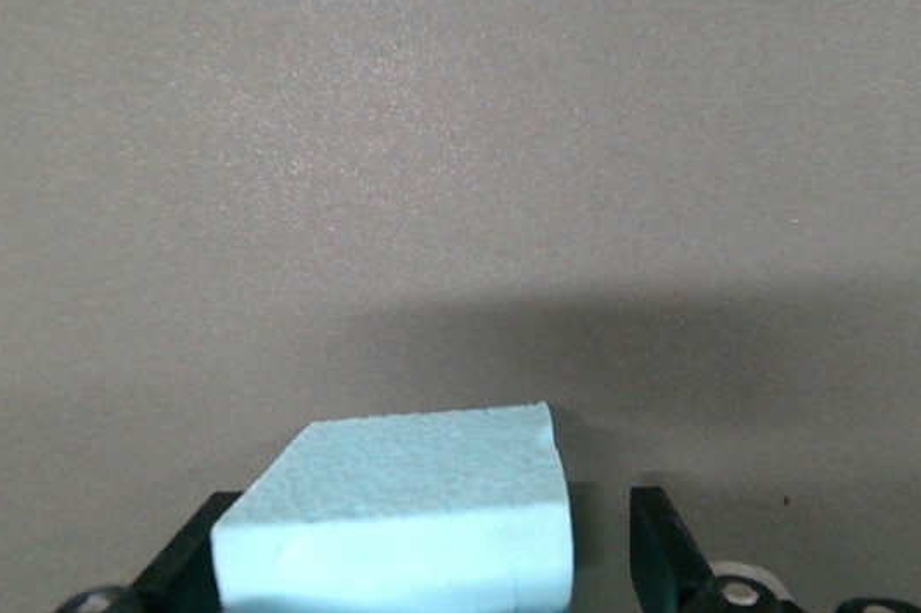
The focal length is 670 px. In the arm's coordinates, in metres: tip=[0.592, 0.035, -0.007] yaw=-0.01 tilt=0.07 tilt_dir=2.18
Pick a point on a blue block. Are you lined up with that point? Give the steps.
Blue block: pixel (397, 553)
Going straight down, the gripper lands at: (442, 534)
Gap right in the picture ≈ 0.000 m
Gap up in the picture ≈ 0.023 m (as if seen from straight overhead; perspective puts the point's pixel below the landing spot)
Picture right, in the arm's axes = (cos(yaw), sin(yaw)) = (cos(-0.01), sin(-0.01)) = (1.000, -0.010)
Picture up, in the arm's axes = (-sin(yaw), cos(yaw)) = (0.010, 1.000)
Move = gap right · picture right + gap up · picture up = 0.000 · (1.000, -0.010) + 0.023 · (0.010, 1.000) = (0.000, 0.023) m
Target = tip + move = (0.592, 0.035) + (0.000, 0.023) = (0.592, 0.058) m
Distance to move = √(0.000² + 0.023²) = 0.023 m
Lined up (within 0.02 m)? 0.023 ≥ 0.02, so no
